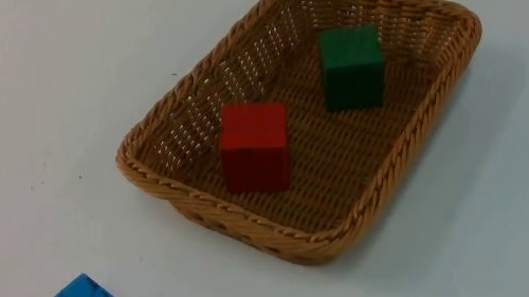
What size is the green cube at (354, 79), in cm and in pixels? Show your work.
Physical size ≈ 6.8 cm
Endpoints: (349, 28), (357, 108)
Size in the image = √((357 − 349)² + (108 − 28)²) = 80 px
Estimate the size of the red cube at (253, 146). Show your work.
Physical size ≈ 6.8 cm
Endpoints: (251, 103), (256, 191)
Size in the image = √((256 − 251)² + (191 − 103)²) = 88 px
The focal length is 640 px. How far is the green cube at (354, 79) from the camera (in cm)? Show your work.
Depth = focal length × physical size ÷ size in the image = 640 × 6.8 ÷ 80 = 54.4 cm
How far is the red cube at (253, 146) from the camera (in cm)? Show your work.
Depth = focal length × physical size ÷ size in the image = 640 × 6.8 ÷ 88 = 49.5 cm
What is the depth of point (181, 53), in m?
0.646
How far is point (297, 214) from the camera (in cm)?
49.2
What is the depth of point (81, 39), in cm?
66.8
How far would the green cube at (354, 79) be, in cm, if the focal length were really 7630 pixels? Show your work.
Depth = focal length × physical size ÷ size in the image = 7630 × 6.8 ÷ 80 = 648.5 cm
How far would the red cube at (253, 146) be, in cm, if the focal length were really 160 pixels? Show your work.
Depth = focal length × physical size ÷ size in the image = 160 × 6.8 ÷ 88 = 12.4 cm
